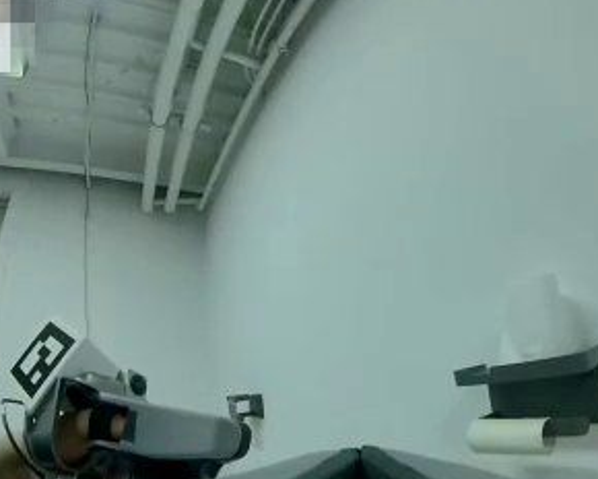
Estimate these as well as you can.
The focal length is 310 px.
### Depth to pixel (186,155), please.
about 184.6 centimetres

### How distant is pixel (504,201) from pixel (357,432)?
about 57.2 centimetres

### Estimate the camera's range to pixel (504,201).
about 40.8 centimetres

